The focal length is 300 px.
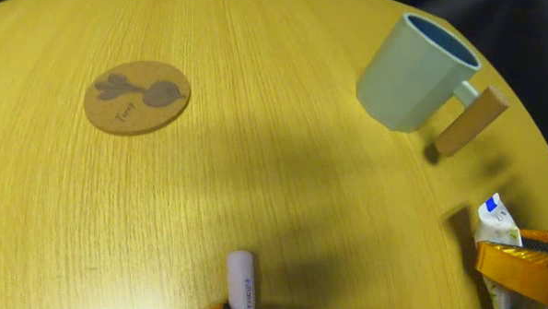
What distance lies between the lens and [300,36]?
0.984 feet

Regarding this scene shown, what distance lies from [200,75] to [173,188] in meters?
0.115

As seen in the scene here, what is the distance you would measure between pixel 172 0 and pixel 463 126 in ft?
1.136

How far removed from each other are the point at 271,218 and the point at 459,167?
8.06 inches

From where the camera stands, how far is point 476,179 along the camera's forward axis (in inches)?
9.78

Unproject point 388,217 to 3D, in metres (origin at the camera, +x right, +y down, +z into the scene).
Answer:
(0.080, 0.047, 0.190)

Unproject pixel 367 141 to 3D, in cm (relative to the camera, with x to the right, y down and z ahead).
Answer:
(7.4, -1.3, 22.7)

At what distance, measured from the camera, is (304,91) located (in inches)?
9.56

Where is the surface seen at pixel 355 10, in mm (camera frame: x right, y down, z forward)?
(130, -262, 405)

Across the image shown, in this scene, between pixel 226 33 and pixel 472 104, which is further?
pixel 226 33

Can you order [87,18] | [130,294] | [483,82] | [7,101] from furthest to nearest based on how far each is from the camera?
[483,82], [87,18], [7,101], [130,294]

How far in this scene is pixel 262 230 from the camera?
0.163 m

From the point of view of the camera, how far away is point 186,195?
0.539 ft

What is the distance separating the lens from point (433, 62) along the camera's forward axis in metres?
0.176

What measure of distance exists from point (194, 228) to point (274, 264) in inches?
1.97

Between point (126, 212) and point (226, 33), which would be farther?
point (226, 33)

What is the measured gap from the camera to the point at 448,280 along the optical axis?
175 mm

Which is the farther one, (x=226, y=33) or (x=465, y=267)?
(x=226, y=33)

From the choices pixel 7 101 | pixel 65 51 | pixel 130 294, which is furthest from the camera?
pixel 65 51

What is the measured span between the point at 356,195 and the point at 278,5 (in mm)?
302

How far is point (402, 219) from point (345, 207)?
48 millimetres

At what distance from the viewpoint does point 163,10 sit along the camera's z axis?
0.946 ft

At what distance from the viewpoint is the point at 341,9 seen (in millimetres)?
388
